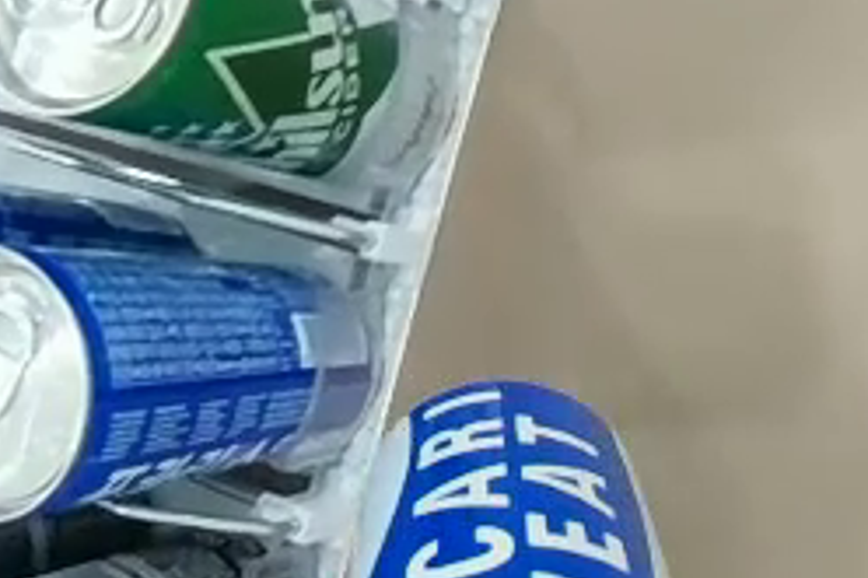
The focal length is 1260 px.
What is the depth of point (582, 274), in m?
0.333
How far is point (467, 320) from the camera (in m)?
0.342
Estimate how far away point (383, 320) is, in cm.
34.5
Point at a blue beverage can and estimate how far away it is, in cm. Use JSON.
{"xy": [57, 380], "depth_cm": 21.3}
